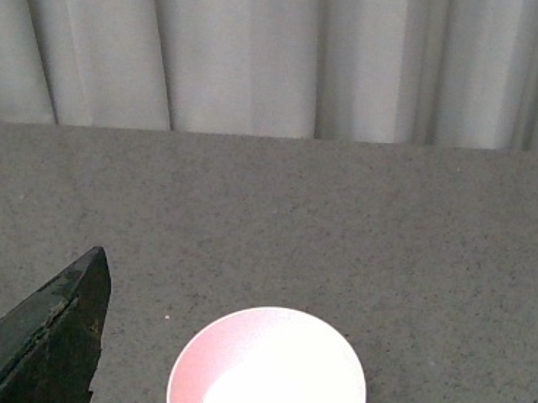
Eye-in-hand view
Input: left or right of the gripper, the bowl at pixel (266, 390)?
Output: The answer is left.
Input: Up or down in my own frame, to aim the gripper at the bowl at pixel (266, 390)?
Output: Move down.
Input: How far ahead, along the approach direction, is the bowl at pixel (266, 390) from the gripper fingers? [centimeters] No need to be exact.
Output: Roughly 19 centimeters ahead of the tips.
